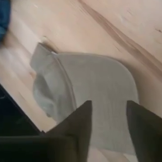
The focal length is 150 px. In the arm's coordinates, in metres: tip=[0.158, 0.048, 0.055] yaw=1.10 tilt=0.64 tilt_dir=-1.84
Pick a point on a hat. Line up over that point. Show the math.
Hat: pixel (84, 96)
Going straight down, the gripper lands at: (144, 73)
Error right in the picture ≈ -0.056 m
Error up in the picture ≈ -0.031 m
Picture right, in the arm's axes = (cos(yaw), sin(yaw)) = (cos(1.10), sin(1.10)) = (0.454, 0.891)
Picture up, in the arm's axes = (-sin(yaw), cos(yaw)) = (-0.891, 0.454)
Move = error right * picture right + error up * picture up = -0.056 * (0.454, 0.891) + (-0.031) * (-0.891, 0.454) = (0.002, -0.064) m
Goal = tip + move = (0.158, 0.048) + (0.002, -0.064) = (0.160, -0.016) m
Length of the move = sqrt(0.002^2 + (-0.064)^2) = 0.064 m
Already lined up (within 0.02 m)? 0.064 >= 0.02, so no
